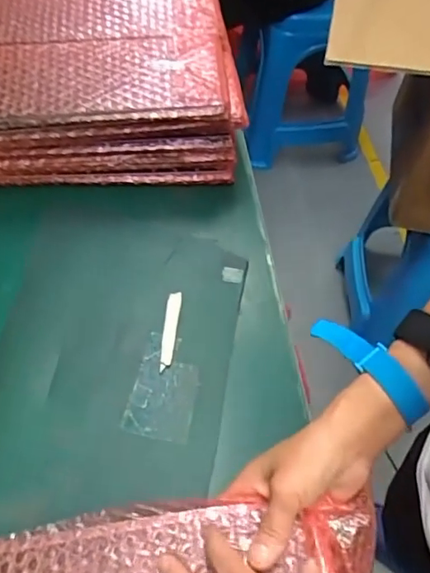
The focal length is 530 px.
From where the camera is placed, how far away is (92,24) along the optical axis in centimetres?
55.7

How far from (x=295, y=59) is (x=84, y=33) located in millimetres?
1042

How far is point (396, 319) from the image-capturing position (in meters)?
1.10

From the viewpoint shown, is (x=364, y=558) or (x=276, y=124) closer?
(x=364, y=558)

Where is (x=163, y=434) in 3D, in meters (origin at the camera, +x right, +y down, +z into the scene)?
(-0.041, 0.117, 0.420)

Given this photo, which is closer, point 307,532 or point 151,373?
point 307,532

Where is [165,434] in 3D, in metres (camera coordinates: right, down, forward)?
(-0.039, 0.117, 0.420)

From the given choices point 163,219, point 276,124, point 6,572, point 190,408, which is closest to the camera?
point 6,572

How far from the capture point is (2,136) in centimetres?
51.2

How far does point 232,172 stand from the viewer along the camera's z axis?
0.57 meters

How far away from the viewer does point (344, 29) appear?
42.08 inches

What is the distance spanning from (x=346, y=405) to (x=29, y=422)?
9.96 inches

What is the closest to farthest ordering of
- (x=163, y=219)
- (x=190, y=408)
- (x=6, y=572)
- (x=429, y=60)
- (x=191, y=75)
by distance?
(x=6, y=572) → (x=190, y=408) → (x=191, y=75) → (x=163, y=219) → (x=429, y=60)

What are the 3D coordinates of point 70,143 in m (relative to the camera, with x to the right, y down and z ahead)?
(-0.148, -0.147, 0.530)

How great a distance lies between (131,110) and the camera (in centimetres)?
50.4

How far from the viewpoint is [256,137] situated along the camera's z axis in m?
1.59

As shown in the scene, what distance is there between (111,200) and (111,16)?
198 mm

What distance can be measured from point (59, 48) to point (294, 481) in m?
0.47

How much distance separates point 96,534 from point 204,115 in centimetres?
37.7

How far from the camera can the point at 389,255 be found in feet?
5.10

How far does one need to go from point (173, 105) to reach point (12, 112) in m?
0.15

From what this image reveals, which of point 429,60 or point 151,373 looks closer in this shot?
point 151,373

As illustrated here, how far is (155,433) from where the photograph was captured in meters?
0.42
